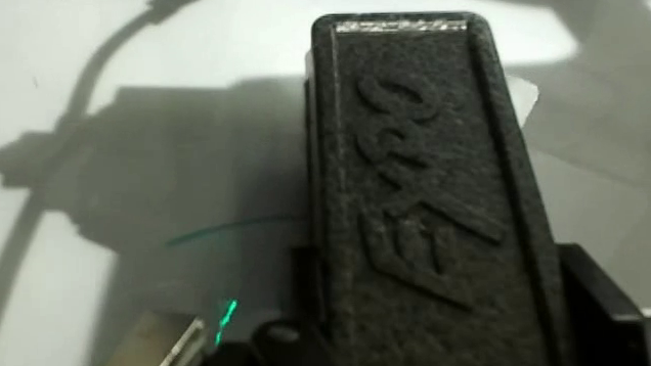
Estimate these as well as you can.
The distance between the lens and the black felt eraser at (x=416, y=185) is 166 millimeters.
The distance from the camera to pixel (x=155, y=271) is 188 millimeters.
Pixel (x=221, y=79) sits 259 millimeters from the camera.
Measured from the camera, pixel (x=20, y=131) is 218 millimeters away.
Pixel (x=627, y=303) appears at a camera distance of 139 millimeters.
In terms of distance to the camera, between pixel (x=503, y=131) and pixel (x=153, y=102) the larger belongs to pixel (x=153, y=102).
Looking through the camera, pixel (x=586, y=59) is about 329 millimeters away.
